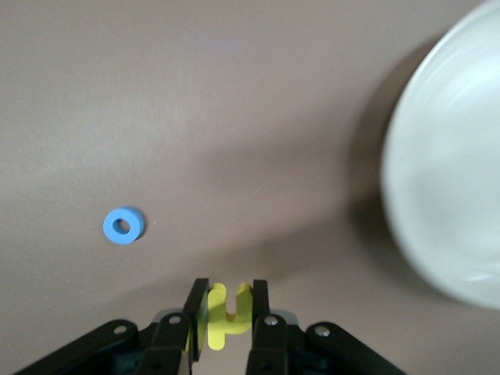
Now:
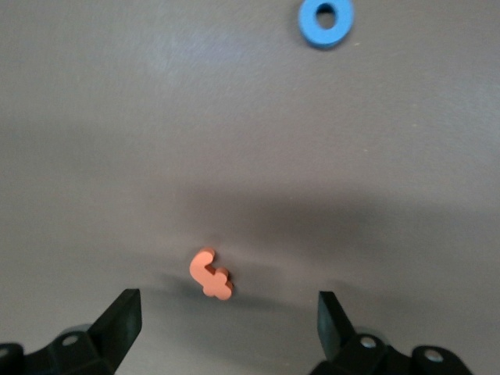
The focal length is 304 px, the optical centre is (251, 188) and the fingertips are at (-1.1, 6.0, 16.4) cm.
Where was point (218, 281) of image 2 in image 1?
out of view
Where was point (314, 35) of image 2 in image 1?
[118, 239]
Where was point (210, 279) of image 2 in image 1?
out of view
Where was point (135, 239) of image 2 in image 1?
out of view
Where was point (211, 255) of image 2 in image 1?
out of view
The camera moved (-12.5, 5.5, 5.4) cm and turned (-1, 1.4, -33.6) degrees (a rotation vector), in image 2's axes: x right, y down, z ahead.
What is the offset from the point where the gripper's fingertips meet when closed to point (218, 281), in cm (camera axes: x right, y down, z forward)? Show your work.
Match in image 1: out of view, so can't triangulate
Depth ≈ 17.2 cm
Right of the camera = (x − centre x) × depth / focal length = (218 − 251) × 17.2 / 304 = -1.9 cm
Down from the camera = (y − centre y) × depth / focal length = (281 − 188) × 17.2 / 304 = 5.3 cm
Offset = (right, down, depth) − fingertips = (-1.9, 5.3, 17.2) − (-1.1, 6.0, 16.4) = (-0.8, -0.7, 0.8) cm
Between the fingers? maybe
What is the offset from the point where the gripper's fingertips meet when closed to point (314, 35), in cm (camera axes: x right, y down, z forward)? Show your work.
Match in image 1: (118, 239)
Lens distortion: small
Without the rotation = (118, 239) rotated by (1, -1.4, 33.6) degrees = (105, 149)
Disparity in x = 105 − 314 = -209 px
Pixels from centre = 105 − 251 = -146 px
Depth = (focal length × move right − pixels from centre × move ahead) / disparity = (304 × (-12.5) − (-146) × 5.4) / (-209) = (-3800 − (-788.4)) / (-209) = -3011.6 / (-209) = 14.4 cm
Right of the camera = (x − centre x) × depth / focal length = (314 − 251) × 14.4 / 304 = 3.0 cm
Down from the camera = (y − centre y) × depth / focal length = (35 − 188) × 14.4 / 304 = -7.2 cm
Offset = (right, down, depth) − fingertips = (3.0, -7.2, 14.4) − (-1.1, 6.0, 16.4) = (4.1, -13.2, -2.0) cm
Between the fingers? no
